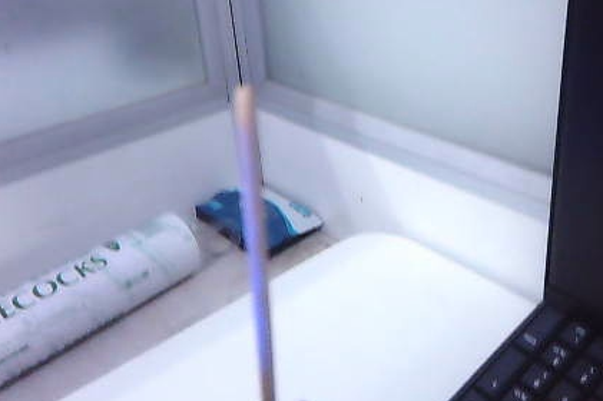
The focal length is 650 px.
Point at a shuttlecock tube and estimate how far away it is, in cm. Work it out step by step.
Pixel: (39, 315)
Edges: (10, 294), (49, 359)
Size in pixels = √((49 − 10)² + (359 − 294)²) = 76 px
Actual size ≈ 6.3 cm
Depth = focal length × actual size ÷ size in pixels = 650 × 6.3 ÷ 76 = 53.9 cm
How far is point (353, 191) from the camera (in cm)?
65.6
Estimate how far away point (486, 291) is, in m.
0.531
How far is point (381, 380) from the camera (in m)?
0.454
